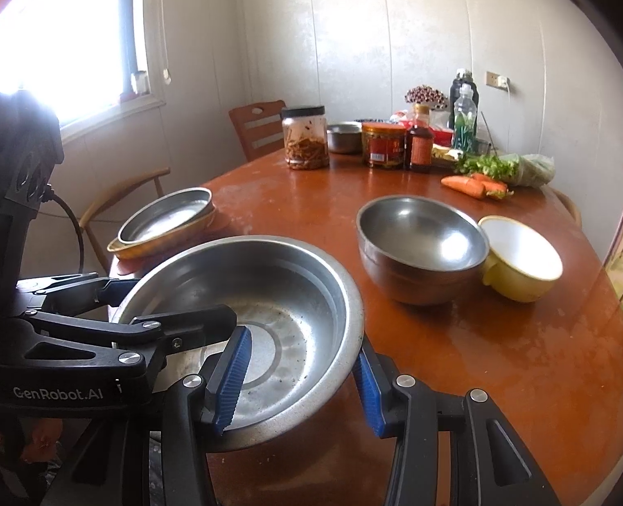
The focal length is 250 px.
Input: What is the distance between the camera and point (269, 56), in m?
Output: Roughly 1.153 metres.
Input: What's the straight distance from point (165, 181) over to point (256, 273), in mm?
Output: Roughly 1156 millimetres.
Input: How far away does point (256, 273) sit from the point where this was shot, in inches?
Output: Roughly 7.0 inches.
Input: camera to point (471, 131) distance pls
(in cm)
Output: Roughly 55.5 centimetres.
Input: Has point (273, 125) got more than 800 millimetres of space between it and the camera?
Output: Yes.
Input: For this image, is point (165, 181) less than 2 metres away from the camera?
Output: Yes.
